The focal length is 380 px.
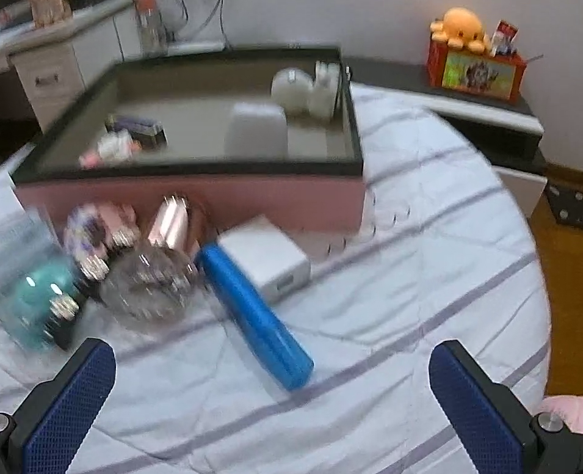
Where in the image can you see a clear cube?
(38, 302)

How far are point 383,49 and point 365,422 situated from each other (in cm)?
140.0

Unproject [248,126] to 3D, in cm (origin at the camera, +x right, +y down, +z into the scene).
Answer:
(-3.2, -8.3, 27.5)

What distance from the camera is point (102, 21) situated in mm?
1013

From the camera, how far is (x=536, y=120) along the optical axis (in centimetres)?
102.2

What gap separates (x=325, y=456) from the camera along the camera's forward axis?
16.2 cm

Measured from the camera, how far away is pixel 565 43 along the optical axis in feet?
3.389

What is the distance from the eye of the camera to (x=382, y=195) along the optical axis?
294 mm

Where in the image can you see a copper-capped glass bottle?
(160, 271)

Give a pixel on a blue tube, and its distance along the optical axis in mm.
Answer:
[254,314], 199 mm

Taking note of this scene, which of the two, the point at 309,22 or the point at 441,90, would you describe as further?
the point at 309,22

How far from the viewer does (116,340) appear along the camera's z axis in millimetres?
209

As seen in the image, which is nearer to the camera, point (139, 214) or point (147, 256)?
point (147, 256)

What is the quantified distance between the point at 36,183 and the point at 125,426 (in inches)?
7.82

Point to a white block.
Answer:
(267, 259)

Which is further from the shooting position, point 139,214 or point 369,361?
point 139,214

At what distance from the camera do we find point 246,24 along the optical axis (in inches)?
51.19

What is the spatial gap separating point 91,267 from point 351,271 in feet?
0.548

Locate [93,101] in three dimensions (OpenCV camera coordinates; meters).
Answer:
(-0.221, -0.153, 0.361)

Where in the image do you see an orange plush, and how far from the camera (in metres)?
[457, 30], 0.987 metres

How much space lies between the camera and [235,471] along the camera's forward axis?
0.514ft

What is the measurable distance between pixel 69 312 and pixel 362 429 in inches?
7.03
